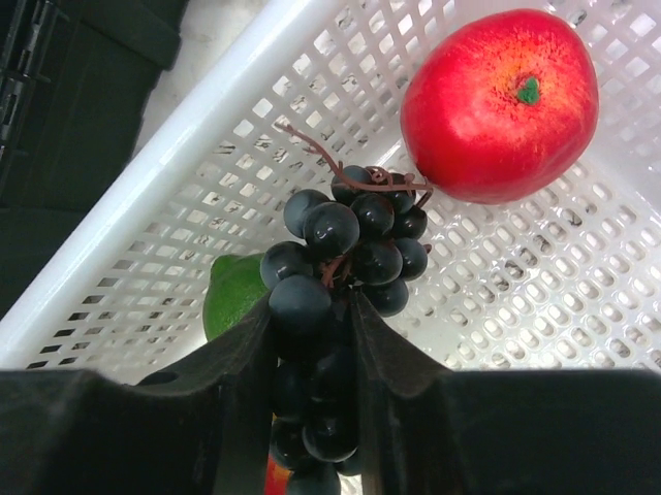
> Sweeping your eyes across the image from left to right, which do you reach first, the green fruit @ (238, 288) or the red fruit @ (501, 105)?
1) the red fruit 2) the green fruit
2
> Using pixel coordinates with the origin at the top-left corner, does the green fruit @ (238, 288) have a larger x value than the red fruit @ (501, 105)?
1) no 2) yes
1
